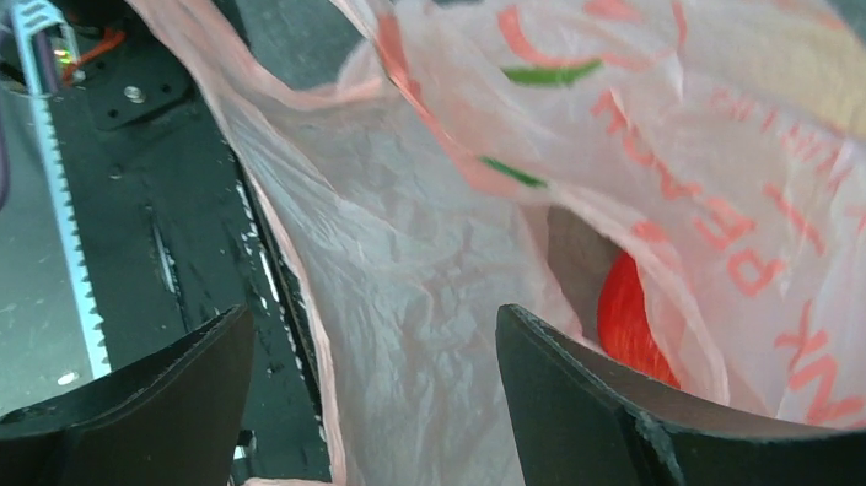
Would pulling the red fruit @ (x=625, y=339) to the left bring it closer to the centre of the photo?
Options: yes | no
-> yes
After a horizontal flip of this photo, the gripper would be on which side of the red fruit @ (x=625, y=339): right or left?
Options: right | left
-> right
